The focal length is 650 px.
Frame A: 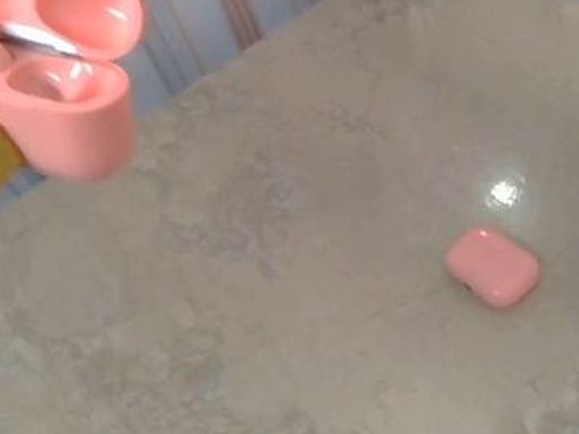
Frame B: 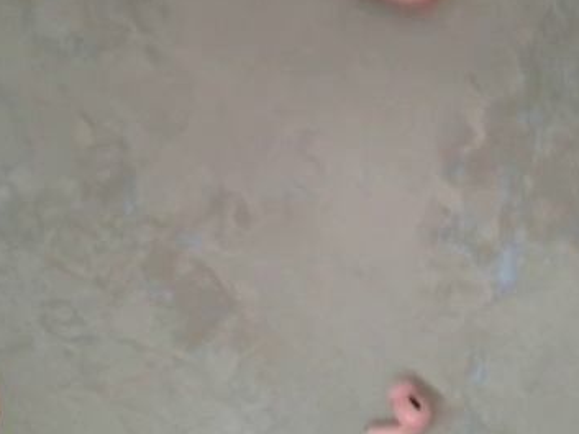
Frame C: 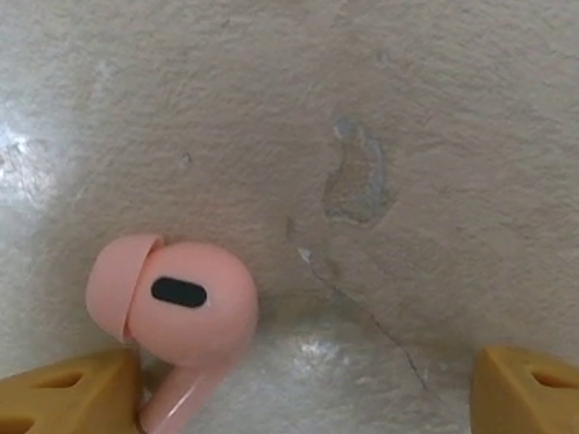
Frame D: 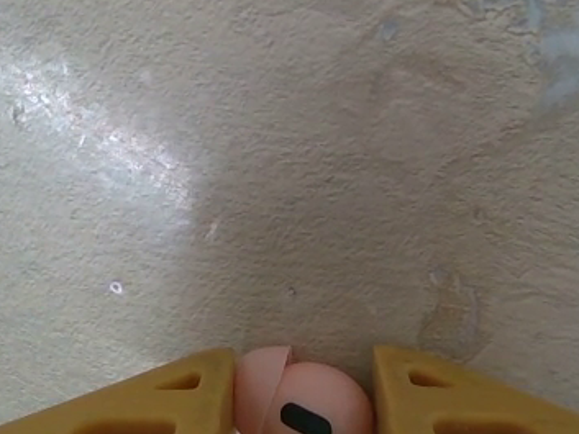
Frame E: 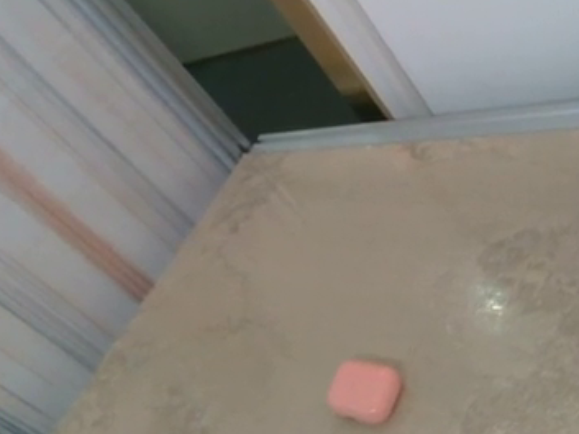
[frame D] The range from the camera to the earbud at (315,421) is 8.8 cm.
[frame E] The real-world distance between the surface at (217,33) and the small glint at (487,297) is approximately 329.3 cm.
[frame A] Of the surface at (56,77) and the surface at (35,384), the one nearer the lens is the surface at (56,77).
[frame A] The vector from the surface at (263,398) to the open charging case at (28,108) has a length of 33.8 cm.
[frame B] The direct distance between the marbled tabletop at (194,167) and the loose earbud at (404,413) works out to 18.2 cm.
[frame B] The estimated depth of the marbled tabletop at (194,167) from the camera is 38.2 cm.
